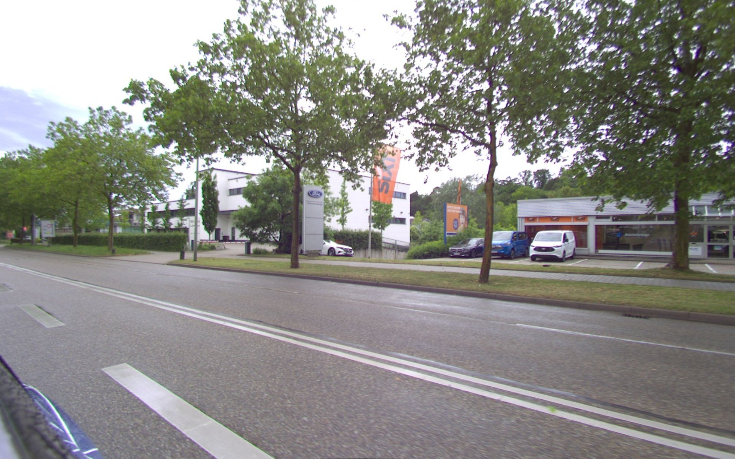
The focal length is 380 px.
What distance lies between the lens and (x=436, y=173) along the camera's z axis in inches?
702

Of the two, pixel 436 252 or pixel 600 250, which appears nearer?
pixel 436 252

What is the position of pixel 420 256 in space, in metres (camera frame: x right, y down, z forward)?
(4.73, 2.17, 30.54)

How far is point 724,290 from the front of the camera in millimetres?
10232

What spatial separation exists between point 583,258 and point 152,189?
35716 mm

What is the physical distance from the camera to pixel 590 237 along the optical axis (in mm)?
32099

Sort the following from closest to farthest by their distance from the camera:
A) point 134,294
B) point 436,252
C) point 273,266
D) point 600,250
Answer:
point 134,294, point 273,266, point 436,252, point 600,250

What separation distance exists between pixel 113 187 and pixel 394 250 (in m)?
25.8

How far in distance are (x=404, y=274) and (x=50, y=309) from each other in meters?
10.7

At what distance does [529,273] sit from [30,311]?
15.3 metres

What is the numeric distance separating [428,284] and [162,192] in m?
32.1

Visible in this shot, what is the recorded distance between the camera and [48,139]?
3193 cm

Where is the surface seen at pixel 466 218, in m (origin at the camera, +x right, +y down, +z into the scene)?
(8.80, -0.83, 32.28)

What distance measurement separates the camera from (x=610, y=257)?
2707 cm

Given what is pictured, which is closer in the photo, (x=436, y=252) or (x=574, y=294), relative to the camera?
(x=574, y=294)

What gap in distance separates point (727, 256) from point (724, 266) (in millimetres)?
2242

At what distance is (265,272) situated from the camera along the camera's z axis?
17.0 metres

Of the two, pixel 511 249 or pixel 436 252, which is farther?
pixel 436 252

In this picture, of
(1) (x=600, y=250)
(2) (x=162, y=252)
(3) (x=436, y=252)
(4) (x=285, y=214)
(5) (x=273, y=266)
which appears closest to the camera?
(5) (x=273, y=266)

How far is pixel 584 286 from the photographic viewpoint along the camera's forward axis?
11.3 meters

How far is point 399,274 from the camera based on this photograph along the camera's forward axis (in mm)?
14869

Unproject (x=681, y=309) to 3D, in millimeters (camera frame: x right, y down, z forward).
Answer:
(6794, 1675, 8104)

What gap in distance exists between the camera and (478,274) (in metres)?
15.0
